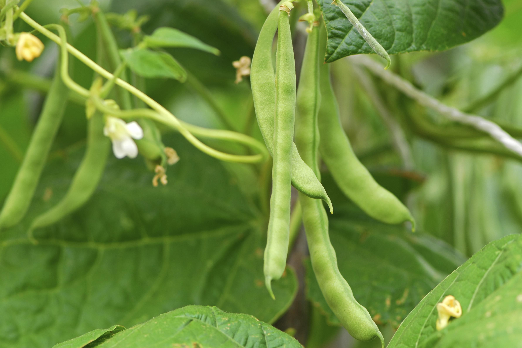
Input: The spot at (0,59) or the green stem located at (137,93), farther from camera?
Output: The spot at (0,59).
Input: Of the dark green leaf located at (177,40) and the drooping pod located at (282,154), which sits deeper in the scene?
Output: The dark green leaf.
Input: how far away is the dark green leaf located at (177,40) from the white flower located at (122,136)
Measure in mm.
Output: 69 millimetres.
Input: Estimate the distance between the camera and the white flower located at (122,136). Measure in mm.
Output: 328 millimetres.
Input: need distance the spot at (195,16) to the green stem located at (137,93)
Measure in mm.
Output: 214 millimetres.
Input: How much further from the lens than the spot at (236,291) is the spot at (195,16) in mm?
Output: 107 millimetres.
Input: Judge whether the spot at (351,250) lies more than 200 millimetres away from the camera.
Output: Yes.
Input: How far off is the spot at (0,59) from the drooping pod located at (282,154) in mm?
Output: 326 millimetres.
